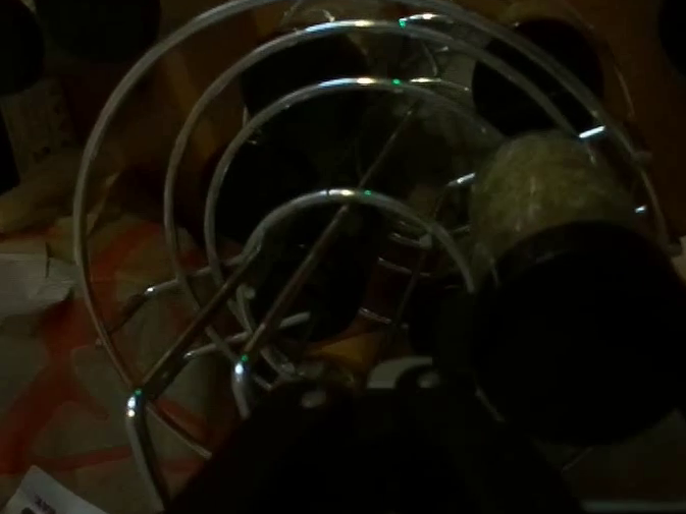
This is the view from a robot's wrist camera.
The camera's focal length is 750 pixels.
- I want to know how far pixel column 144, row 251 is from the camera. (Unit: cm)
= 38.1
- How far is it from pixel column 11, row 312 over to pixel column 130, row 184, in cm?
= 12.7
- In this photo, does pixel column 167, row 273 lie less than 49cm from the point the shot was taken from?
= yes
